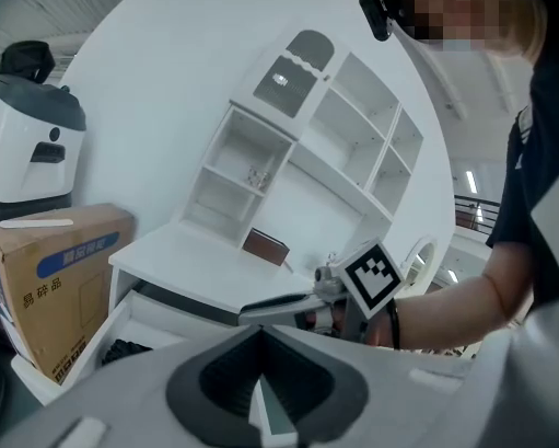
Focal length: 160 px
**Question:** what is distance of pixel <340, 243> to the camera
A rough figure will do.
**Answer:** About 42 inches.

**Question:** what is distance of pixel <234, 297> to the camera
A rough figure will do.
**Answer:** About 13 inches.

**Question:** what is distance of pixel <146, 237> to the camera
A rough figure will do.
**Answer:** About 14 inches.

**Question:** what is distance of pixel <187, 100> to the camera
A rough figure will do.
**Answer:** About 25 inches.

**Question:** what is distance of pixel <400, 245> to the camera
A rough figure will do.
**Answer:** About 50 inches.

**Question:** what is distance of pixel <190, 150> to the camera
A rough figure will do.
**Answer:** About 28 inches.

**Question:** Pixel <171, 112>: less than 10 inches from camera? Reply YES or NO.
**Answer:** NO.

